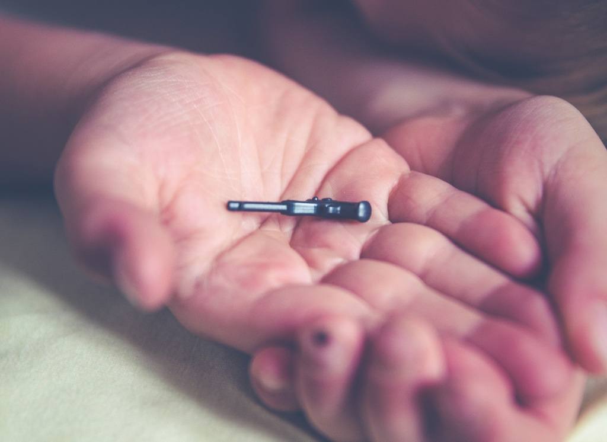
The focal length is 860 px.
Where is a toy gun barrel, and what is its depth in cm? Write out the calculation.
Location: (309, 208)
Endpoints: (227, 205), (370, 211)
Span in the image = sqrt((370 - 227)^2 + (211 - 205)^2) = 143 px
True span: about 3.5 cm
Depth = focal length * true span / span in the image = 860 * 3.5 / 143 = 21.0 cm
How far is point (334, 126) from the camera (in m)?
0.248
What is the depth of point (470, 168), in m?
0.221
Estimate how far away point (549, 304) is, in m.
0.177
